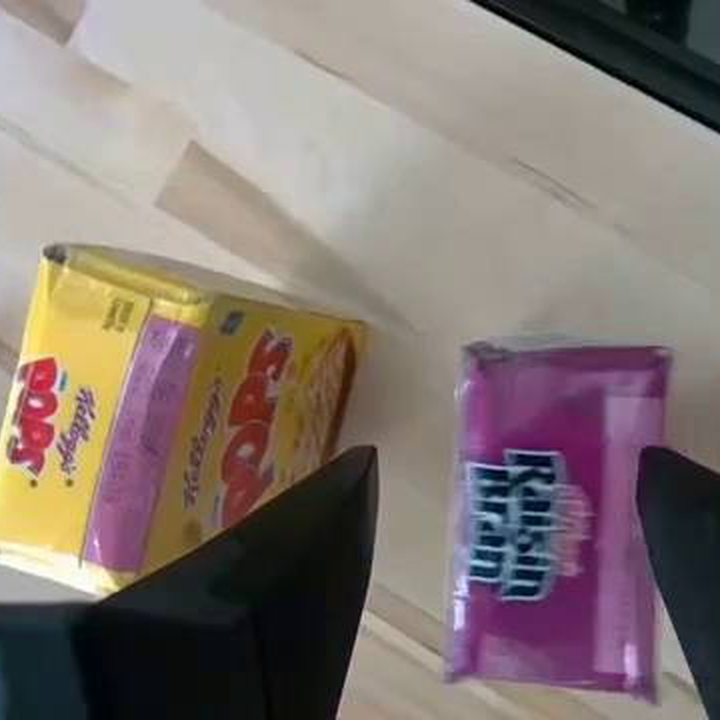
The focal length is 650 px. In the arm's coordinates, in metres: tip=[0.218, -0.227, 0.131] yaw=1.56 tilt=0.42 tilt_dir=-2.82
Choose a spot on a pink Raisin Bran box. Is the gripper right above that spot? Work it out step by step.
Pink Raisin Bran box: pixel (555, 597)
Spot straight below the gripper: (524, 463)
Offset right in the image ≈ 0.006 m
Offset up in the image ≈ -0.027 m
Image right, in the arm's axes = (cos(yaw), sin(yaw)) = (cos(1.56), sin(1.56)) = (0.011, 1.000)
Image up, in the arm's axes = (-sin(yaw), cos(yaw)) = (-1.000, 0.011)
Move = offset right × image right + offset up × image up = 0.006 × (0.011, 1.000) + (-0.027) × (-1.000, 0.011) = (0.027, 0.006) m
Goal = tip + move = (0.218, -0.227) + (0.027, 0.006) = (0.245, -0.221) m
Length of the move = √(0.027² + 0.006²) = 0.028 m
Lined up (within 0.02 m)? 0.028 ≥ 0.02, so no
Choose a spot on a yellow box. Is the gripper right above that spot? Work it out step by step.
Yellow box: pixel (185, 379)
Spot straight below the gripper: (524, 463)
Offset right in the image ≈ -0.073 m
Offset up in the image ≈ 0.018 m
Image right, in the arm's axes = (cos(yaw), sin(yaw)) = (cos(1.56), sin(1.56)) = (0.011, 1.000)
Image up, in the arm's axes = (-sin(yaw), cos(yaw)) = (-1.000, 0.011)
Move = offset right × image right + offset up × image up = -0.073 × (0.011, 1.000) + 0.018 × (-1.000, 0.011) = (-0.019, -0.073) m
Goal = tip + move = (0.218, -0.227) + (-0.019, -0.073) = (0.199, -0.300) m
Length of the move = √((-0.019)² + (-0.073)²) = 0.075 m
Lined up (within 0.02 m)? 0.075 ≥ 0.02, so no
